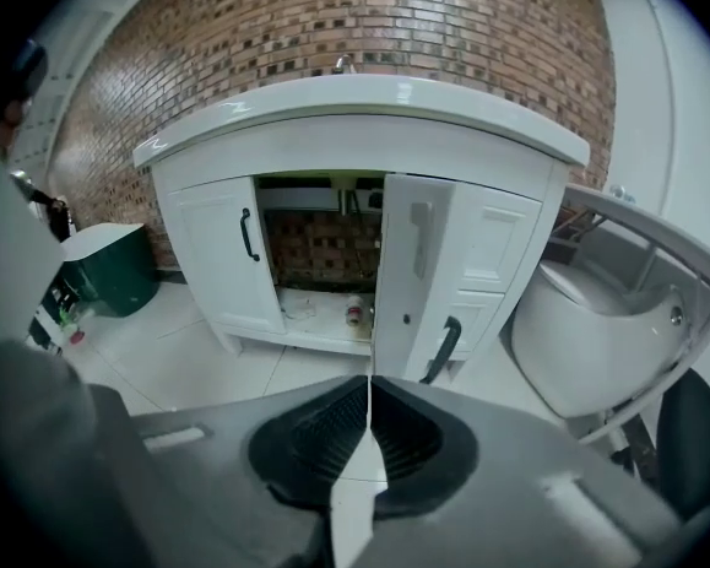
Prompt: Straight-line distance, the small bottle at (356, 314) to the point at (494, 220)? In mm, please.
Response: Approximately 459 mm.

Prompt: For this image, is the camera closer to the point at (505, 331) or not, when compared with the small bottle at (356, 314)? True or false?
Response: False.

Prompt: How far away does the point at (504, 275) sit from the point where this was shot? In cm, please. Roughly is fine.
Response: Roughly 35 cm.

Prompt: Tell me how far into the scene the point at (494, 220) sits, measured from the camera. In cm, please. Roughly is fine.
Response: About 29 cm.

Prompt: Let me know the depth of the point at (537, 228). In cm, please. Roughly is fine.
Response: It's 28 cm away.

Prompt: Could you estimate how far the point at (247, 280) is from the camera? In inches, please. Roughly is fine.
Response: Somewhere near 18 in.

